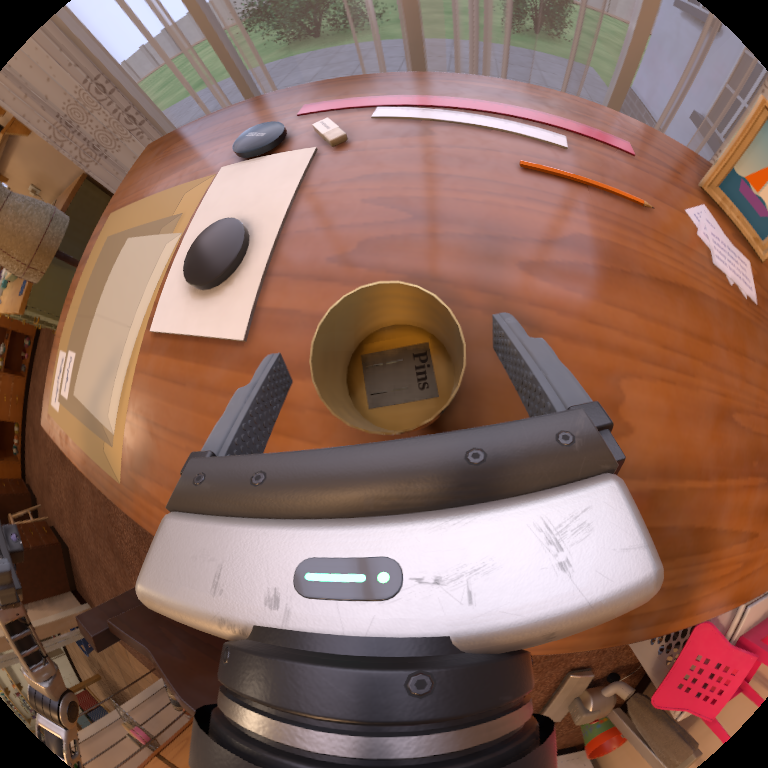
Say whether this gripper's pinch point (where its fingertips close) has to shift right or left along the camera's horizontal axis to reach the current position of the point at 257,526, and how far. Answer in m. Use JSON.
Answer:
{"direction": "left", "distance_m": 0.027}

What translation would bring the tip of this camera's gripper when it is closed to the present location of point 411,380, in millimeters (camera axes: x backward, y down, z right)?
(-57, 16, 18)

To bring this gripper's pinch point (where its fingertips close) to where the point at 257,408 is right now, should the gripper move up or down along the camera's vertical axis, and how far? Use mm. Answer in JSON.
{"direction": "down", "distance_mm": 29}

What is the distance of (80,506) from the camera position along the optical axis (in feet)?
4.038

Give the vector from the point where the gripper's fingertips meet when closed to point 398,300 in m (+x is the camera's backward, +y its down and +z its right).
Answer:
(-0.023, -0.032, 0.008)

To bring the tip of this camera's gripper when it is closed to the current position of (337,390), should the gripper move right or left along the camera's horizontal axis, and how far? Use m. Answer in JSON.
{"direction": "left", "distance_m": 0.030}

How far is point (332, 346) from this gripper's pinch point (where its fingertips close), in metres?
0.043

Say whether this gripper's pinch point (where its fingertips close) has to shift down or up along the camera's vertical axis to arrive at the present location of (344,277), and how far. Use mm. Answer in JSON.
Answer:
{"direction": "up", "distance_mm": 70}

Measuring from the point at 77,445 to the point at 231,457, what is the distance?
48.3cm

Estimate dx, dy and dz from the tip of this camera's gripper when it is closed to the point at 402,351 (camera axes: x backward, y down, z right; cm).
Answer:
(-6.1, -0.5, 1.2)

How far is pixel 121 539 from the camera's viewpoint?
1120 millimetres

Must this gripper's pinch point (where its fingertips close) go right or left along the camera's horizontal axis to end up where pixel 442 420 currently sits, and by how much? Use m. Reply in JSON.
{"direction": "right", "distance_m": 0.040}

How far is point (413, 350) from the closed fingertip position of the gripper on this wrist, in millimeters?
63

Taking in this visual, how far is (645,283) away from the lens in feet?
0.626

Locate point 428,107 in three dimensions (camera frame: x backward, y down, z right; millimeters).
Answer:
(-260, -350, 56)

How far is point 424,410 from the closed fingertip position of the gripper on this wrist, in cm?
7.0

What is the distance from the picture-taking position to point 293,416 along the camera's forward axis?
0.734ft

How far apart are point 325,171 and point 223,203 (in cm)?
13.0

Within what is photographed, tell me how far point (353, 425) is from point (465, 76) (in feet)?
1.704

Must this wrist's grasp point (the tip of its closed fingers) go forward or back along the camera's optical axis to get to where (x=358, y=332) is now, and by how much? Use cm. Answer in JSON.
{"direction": "forward", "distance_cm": 5.2}
